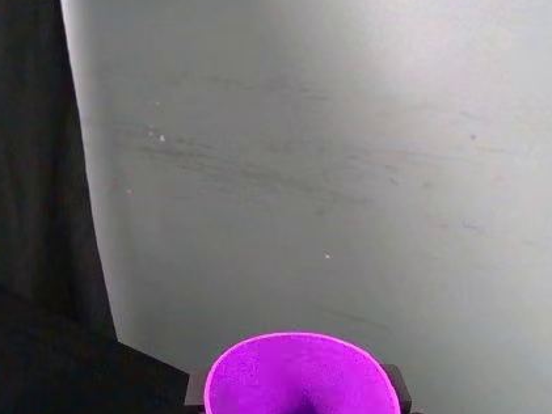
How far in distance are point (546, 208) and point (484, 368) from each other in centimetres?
24.2

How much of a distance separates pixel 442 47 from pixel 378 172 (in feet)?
0.586

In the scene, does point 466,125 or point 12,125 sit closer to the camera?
point 466,125

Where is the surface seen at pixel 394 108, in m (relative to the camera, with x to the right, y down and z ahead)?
(0.153, -0.129, 0.676)

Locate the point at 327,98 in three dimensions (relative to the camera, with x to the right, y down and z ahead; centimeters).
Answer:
(7.0, -15.0, 71.7)

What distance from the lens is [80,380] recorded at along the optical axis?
1.796 feet

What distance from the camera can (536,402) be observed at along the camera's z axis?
695 millimetres

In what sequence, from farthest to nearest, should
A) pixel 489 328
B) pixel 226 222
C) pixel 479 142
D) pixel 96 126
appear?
pixel 96 126 → pixel 226 222 → pixel 489 328 → pixel 479 142

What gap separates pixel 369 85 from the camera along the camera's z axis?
68.3 cm

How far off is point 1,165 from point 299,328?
588mm

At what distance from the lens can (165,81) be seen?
846mm

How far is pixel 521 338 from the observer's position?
0.680 metres

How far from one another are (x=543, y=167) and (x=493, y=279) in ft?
0.518

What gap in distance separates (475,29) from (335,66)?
180 millimetres

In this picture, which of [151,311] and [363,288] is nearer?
[363,288]

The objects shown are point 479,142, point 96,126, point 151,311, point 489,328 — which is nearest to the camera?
point 479,142

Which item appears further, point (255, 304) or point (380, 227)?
point (255, 304)

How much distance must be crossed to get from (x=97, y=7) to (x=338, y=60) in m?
0.459

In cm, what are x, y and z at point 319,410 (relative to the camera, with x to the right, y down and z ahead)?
(1.3, 6.4, 16.3)

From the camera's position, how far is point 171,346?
3.373 ft

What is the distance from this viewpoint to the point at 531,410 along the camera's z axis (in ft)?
2.300

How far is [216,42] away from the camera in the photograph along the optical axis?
0.777m

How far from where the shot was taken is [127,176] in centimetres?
94.9
